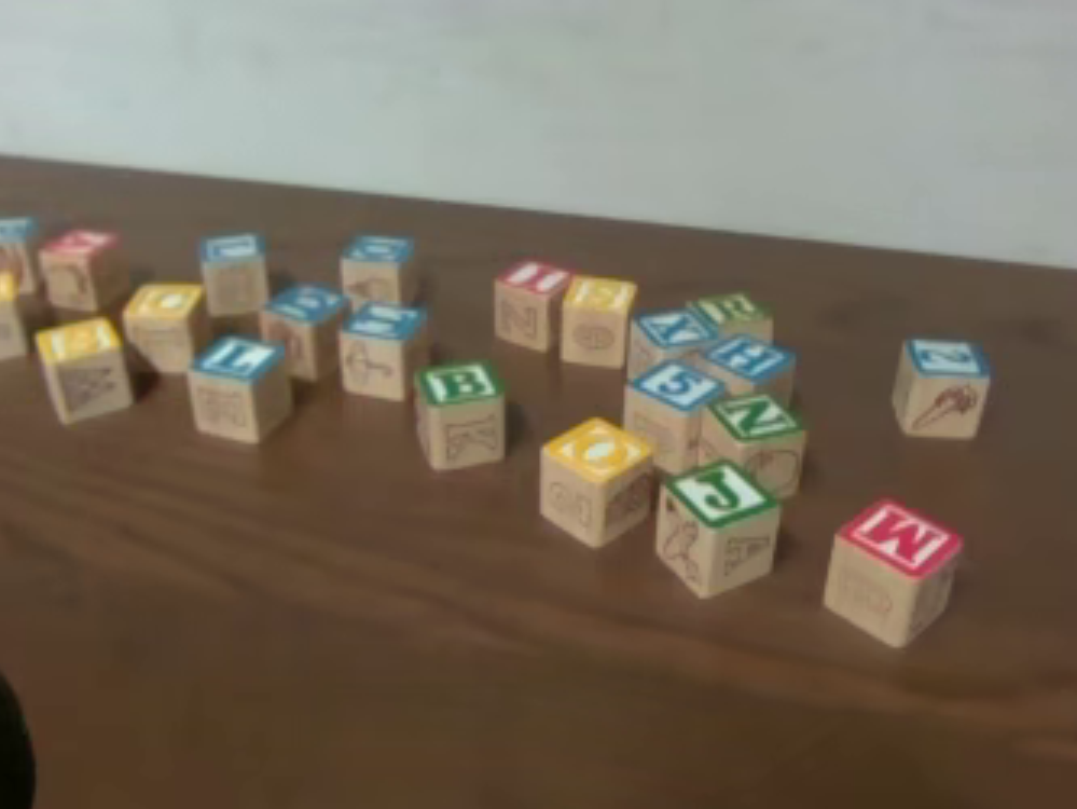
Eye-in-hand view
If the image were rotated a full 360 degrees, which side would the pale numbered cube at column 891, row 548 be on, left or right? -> right
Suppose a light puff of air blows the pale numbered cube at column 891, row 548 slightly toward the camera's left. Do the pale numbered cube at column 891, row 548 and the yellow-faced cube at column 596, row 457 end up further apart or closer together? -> closer together
